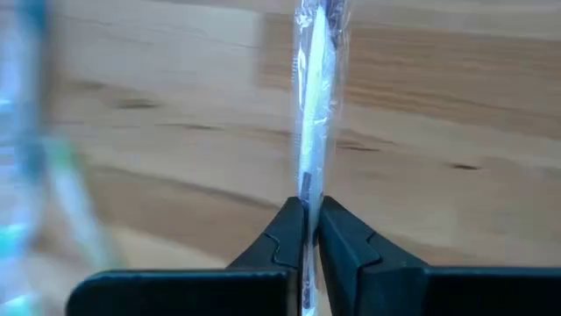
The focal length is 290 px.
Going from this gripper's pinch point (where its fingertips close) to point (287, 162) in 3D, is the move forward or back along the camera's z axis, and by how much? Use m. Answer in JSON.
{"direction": "forward", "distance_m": 0.032}

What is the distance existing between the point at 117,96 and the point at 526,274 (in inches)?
7.26

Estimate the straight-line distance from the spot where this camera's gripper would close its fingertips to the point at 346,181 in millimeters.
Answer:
32

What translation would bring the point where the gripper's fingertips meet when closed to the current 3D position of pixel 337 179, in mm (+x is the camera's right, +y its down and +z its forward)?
(14, -8, 26)

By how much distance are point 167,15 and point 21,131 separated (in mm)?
139

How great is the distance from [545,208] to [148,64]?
194 millimetres

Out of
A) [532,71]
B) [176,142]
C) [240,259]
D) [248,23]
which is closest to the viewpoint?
[240,259]

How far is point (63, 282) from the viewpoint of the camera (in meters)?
0.22

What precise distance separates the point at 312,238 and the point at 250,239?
0.239ft

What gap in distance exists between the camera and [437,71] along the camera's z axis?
0.11 m

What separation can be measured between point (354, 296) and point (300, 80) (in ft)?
0.31

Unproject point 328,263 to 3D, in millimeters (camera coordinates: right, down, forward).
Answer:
(12, 30, 82)

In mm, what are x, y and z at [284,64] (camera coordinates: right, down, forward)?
(-1, -42, 129)

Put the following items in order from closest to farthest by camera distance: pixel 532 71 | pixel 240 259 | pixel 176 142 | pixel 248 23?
pixel 240 259 → pixel 532 71 → pixel 248 23 → pixel 176 142

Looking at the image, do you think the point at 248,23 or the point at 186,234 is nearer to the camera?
the point at 248,23

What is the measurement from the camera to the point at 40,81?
17.4 centimetres

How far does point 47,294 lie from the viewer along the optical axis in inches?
8.99

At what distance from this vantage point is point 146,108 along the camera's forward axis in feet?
0.51

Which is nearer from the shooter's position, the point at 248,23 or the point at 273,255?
the point at 273,255

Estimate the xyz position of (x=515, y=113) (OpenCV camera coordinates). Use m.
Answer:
(0.088, -0.017, 0.108)

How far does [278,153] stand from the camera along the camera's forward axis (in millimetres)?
141

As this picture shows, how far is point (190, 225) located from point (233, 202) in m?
0.04

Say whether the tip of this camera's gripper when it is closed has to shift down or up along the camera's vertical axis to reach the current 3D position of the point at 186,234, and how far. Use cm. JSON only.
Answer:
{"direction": "down", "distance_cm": 2.8}

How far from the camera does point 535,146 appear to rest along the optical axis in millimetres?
109

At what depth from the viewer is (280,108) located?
0.443 feet

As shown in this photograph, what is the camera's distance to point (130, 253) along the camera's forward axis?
0.19 meters

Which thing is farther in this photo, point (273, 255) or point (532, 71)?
point (532, 71)
